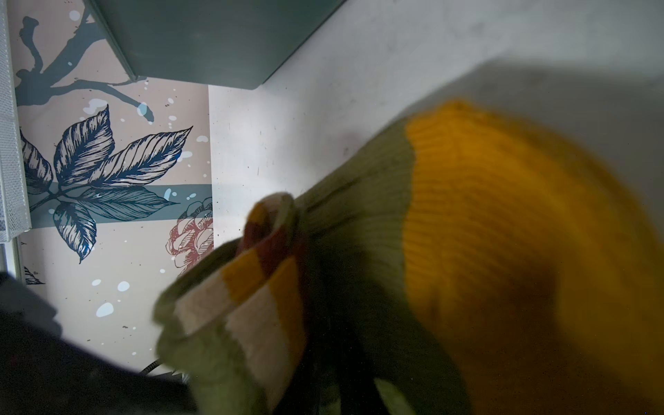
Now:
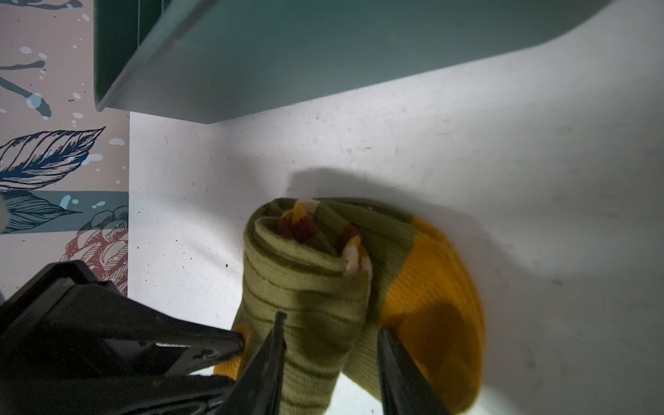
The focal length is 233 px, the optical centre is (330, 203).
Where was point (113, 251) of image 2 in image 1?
[204, 238]
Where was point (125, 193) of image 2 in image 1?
[209, 185]
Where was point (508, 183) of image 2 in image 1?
out of view
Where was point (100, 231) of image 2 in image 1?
[193, 220]
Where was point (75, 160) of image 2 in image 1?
[172, 158]
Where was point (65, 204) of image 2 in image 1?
[168, 197]
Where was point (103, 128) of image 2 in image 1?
[191, 127]
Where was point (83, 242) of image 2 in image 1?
[182, 229]
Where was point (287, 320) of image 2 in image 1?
moved
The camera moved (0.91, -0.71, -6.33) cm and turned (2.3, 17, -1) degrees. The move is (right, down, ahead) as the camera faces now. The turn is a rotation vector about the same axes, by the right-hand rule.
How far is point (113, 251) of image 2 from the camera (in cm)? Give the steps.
Same point in image 1: (204, 238)
Lens distortion: small
With the camera's turn undone = (204, 238) rotated by (-2.3, -17, 1) degrees = (91, 254)
Disparity in x = 91 − 113 = -22 px
Pixels from centre = 91 − 330 = -239 px
Depth = (focal length × move right − pixels from centre × move ahead) ÷ disparity = (233 × 0.91 − (-239) × (-6.33)) ÷ (-22) = (212.03 − 1512.87) ÷ (-22) = -1300.84 ÷ (-22) = 59.1 cm
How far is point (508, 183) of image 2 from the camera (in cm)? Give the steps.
Same point in image 1: out of view, so can't triangulate
Estimated depth ≈ 8.0 cm
